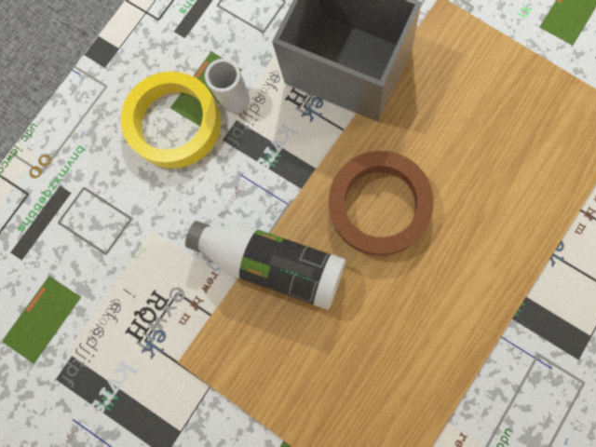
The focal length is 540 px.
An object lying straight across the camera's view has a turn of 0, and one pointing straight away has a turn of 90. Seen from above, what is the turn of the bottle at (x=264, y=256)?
20 deg.
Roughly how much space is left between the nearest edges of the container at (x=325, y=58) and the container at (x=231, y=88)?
4.0 cm.
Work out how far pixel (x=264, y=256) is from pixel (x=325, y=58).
24.3 cm.
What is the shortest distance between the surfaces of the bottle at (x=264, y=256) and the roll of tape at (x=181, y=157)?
7.1 cm.
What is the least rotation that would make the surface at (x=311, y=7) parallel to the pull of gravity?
0 deg.
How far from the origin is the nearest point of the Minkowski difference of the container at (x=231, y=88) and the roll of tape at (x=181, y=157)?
0.4 cm.
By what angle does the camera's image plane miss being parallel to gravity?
78 deg.
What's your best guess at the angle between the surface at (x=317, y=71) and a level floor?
90 deg.
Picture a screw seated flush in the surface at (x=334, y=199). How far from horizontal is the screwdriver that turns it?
90 deg.
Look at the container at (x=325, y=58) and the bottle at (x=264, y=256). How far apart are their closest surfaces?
15.9 cm.
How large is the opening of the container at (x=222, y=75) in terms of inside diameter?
3.0 cm.
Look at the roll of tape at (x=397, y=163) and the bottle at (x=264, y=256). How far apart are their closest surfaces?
1.7 cm.
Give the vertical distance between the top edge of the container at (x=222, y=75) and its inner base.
5.4 cm.
